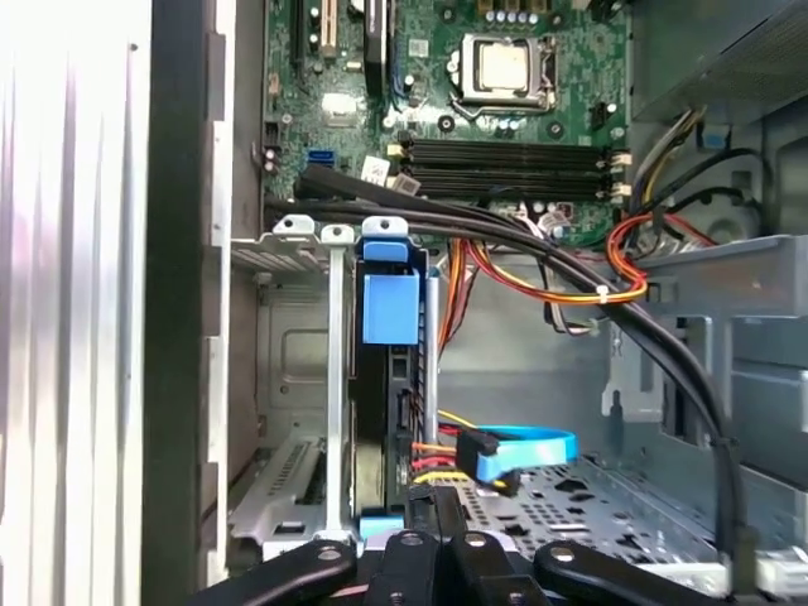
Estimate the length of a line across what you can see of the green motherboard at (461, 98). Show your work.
Physical size ≈ 24.5 cm
Edges: (265, 98), (626, 98)
Size in pixels = 626 - 265 = 361 px
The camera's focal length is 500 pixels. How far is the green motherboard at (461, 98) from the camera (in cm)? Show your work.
Depth = focal length · physical size / size in pixels = 500 · 24.5 / 361 = 33.9 cm
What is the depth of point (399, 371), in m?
0.193
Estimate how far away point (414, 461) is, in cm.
19.0
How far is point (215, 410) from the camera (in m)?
0.174
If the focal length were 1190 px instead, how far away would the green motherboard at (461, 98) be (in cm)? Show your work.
Depth = focal length · physical size / size in pixels = 1190 · 24.5 / 361 = 80.8 cm
